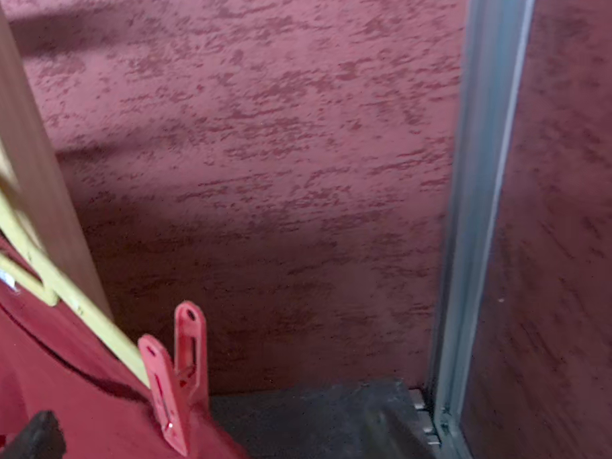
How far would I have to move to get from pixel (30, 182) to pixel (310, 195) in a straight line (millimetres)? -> 302
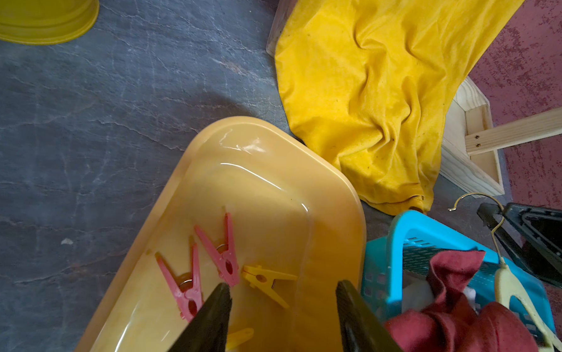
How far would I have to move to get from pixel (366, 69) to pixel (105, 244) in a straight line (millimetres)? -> 307
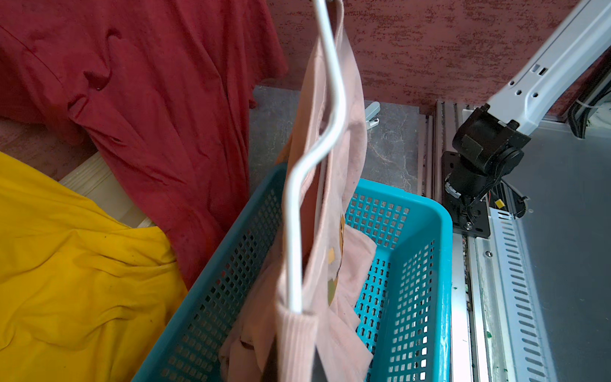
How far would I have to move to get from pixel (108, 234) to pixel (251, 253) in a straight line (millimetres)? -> 208
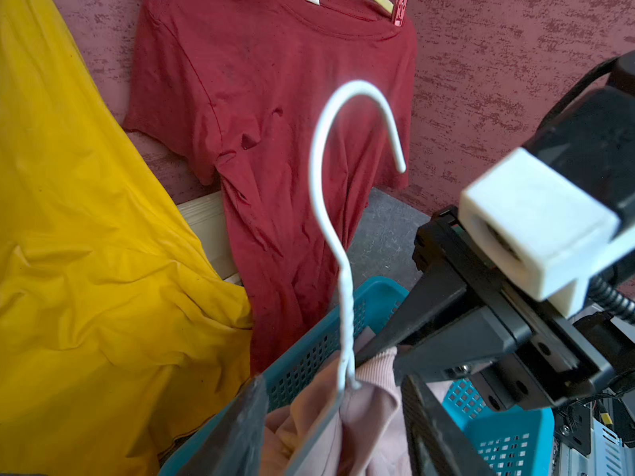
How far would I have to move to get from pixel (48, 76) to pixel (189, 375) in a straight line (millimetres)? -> 369
